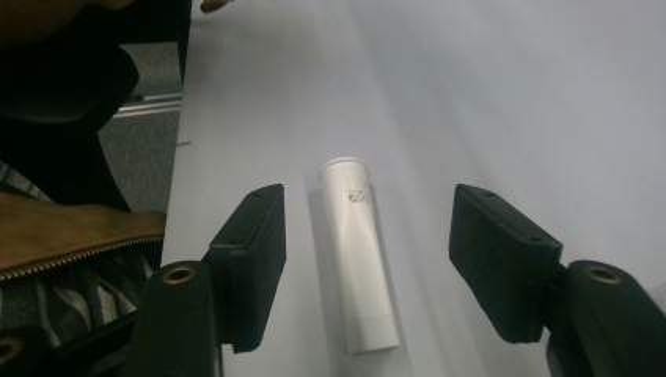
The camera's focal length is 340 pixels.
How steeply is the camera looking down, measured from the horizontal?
57 deg

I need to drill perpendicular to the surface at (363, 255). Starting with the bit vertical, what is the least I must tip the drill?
6 deg

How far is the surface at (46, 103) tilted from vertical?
82 deg

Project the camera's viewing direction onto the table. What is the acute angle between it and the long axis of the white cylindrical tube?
9 deg

